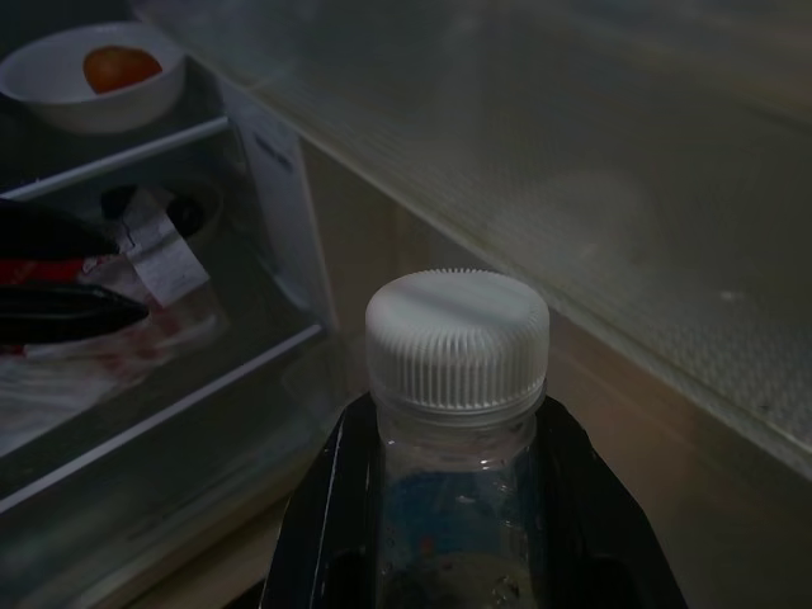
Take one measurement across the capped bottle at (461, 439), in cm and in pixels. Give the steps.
True size ≈ 2.3 cm
Edges: (382, 439), (533, 439)
Apparent size = 533 - 382 = 151 px
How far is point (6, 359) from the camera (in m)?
0.46
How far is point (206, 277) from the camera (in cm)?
50.0
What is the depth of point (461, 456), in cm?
7.4
